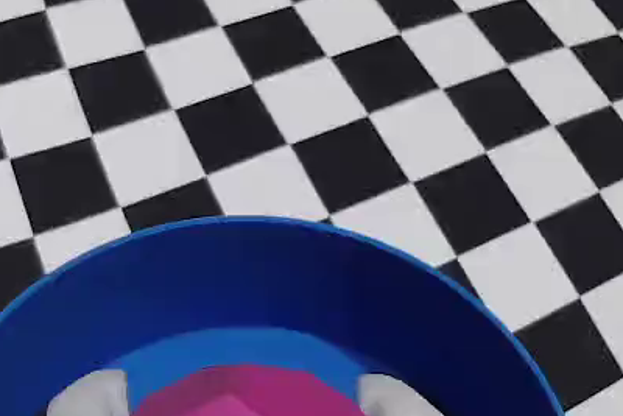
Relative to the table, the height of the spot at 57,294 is 33 mm.
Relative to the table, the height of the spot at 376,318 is 16 mm.
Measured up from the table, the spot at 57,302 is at 31 mm.
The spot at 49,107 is 0 mm above the table.
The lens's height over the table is 155 mm.
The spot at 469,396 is 17 mm above the table.
